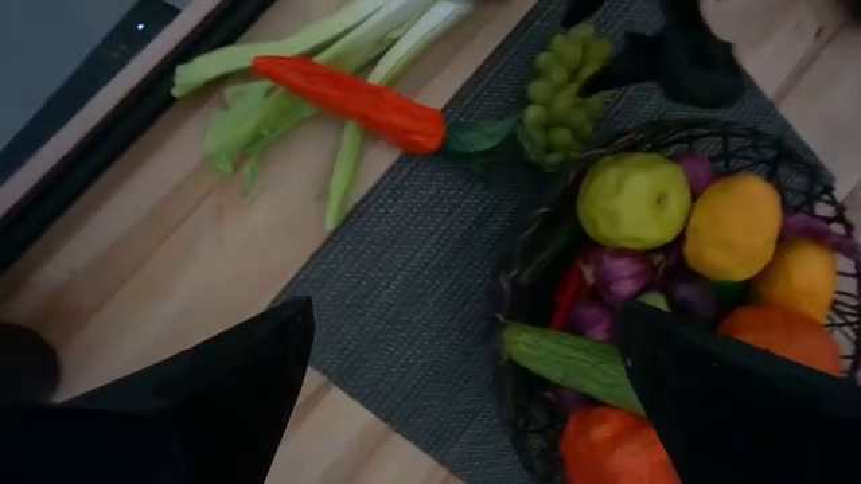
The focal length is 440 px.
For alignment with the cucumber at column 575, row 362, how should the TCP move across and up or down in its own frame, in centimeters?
8.7 centimeters to the right, 12.3 centimeters down
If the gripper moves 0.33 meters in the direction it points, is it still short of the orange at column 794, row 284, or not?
nope
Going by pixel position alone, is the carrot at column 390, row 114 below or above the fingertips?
above
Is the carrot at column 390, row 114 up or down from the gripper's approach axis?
up
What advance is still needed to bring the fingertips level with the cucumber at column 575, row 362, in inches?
6.3 inches
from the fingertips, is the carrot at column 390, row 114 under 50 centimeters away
yep
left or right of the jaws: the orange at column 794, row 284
right
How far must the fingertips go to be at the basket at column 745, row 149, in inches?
13.5 inches
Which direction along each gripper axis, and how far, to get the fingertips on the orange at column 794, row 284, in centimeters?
26.1 centimeters to the right, 8.3 centimeters down, 20.0 centimeters forward
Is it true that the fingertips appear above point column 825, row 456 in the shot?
yep
